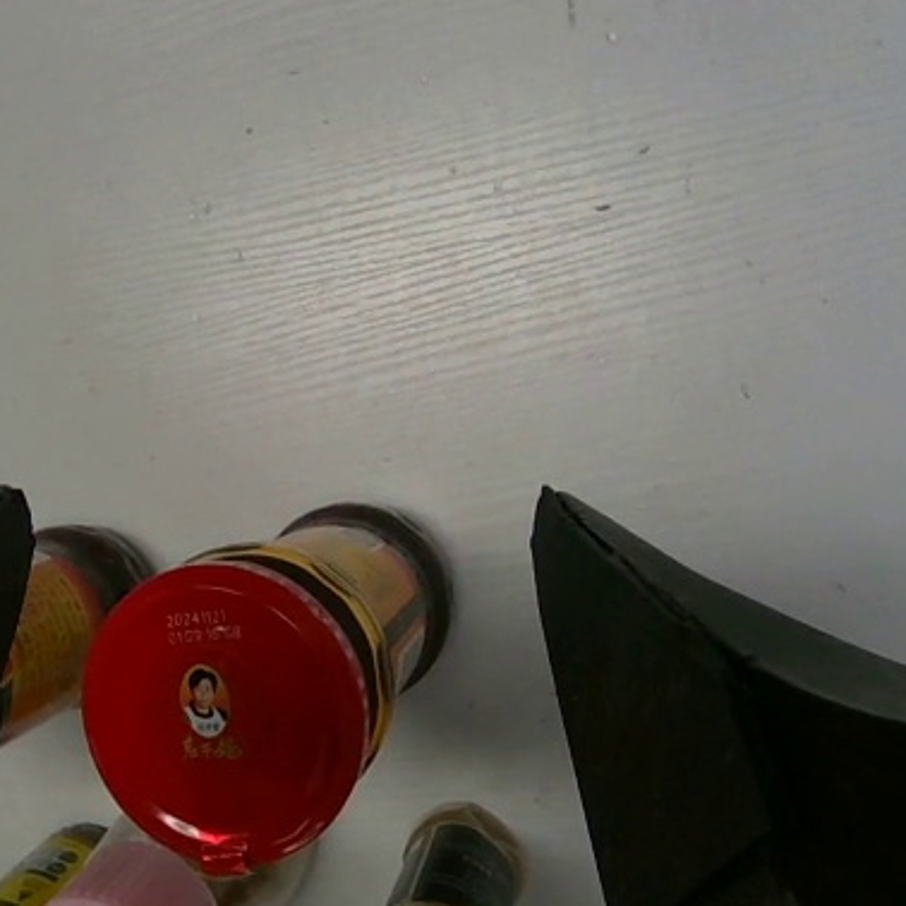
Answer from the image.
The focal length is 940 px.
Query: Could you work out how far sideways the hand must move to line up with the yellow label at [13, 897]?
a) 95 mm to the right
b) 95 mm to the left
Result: b)
